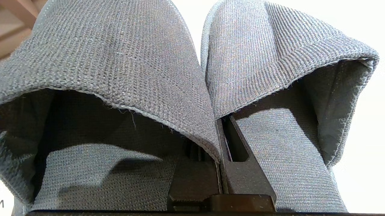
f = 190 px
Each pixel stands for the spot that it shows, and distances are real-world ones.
d(the spot at pixel (21, 23), the spot at pixel (12, 12)):
4 centimetres.
estimated depth of the spot at pixel (21, 23):
57 centimetres.
the spot at pixel (12, 12) distance from lens:
53 centimetres.
